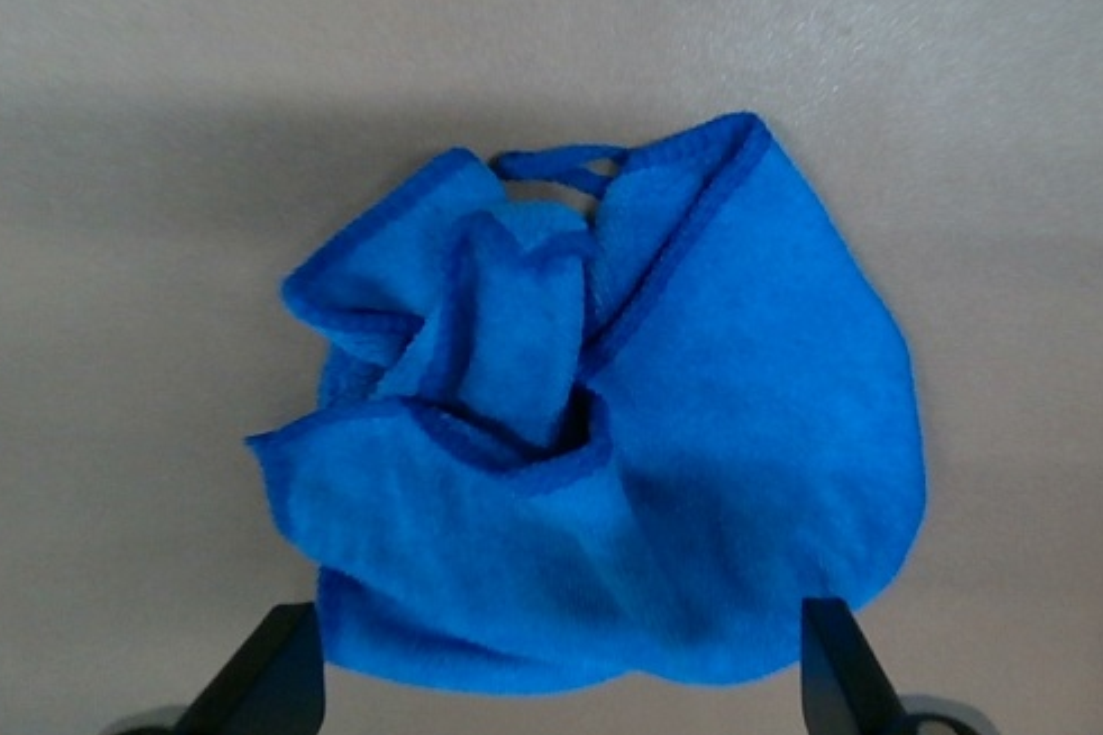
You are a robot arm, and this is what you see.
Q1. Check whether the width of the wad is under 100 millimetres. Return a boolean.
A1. False

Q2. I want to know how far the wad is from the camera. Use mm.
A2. 171 millimetres

